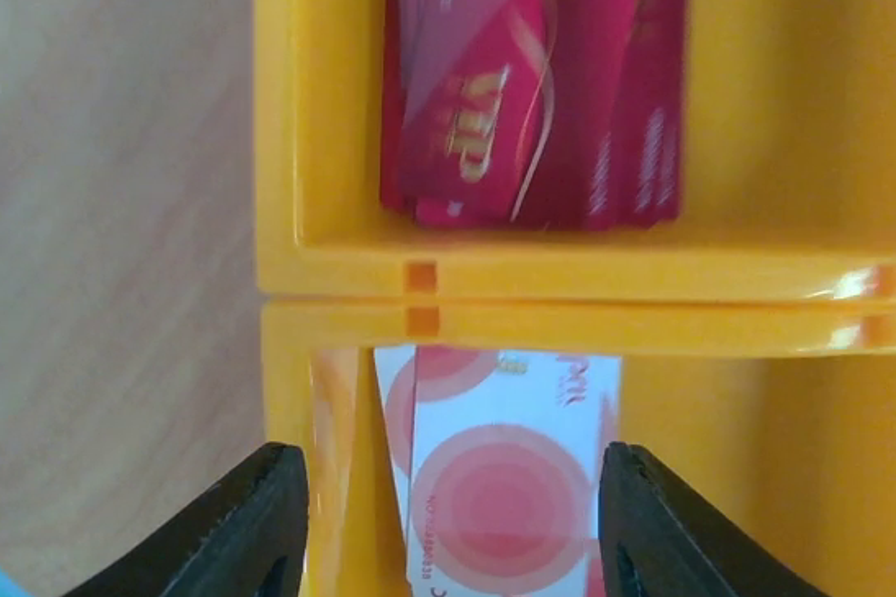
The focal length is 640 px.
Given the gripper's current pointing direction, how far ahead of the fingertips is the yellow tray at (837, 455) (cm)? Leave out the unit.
7.9
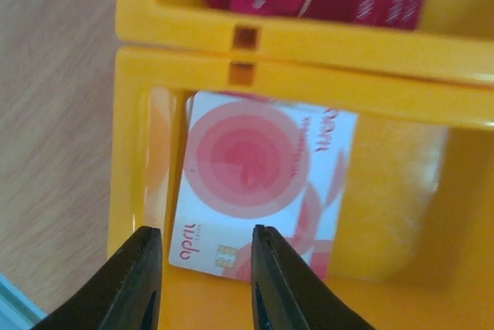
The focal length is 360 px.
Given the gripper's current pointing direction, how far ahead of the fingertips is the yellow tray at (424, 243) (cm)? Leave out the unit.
6.2
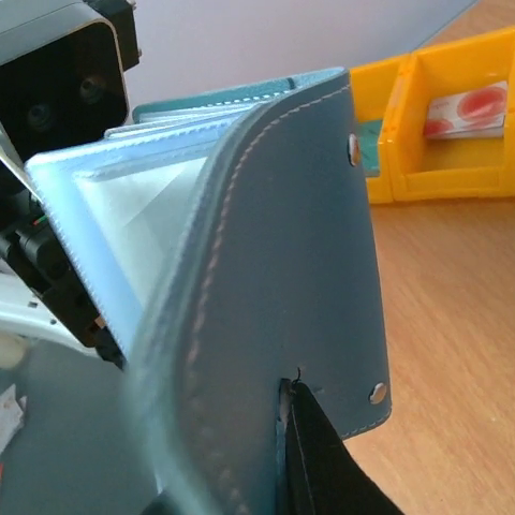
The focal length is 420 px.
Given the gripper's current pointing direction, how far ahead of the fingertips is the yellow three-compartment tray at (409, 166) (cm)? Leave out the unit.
39.1
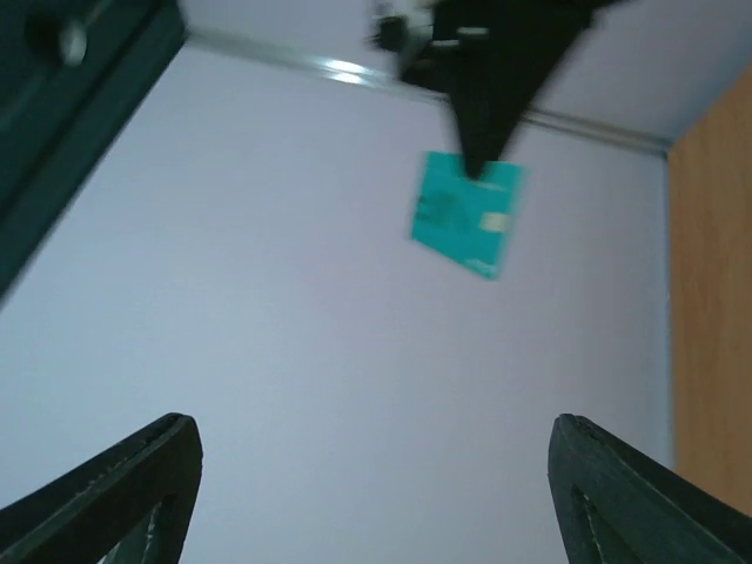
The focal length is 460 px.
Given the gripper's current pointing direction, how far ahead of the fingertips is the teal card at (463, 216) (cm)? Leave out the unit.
14.8
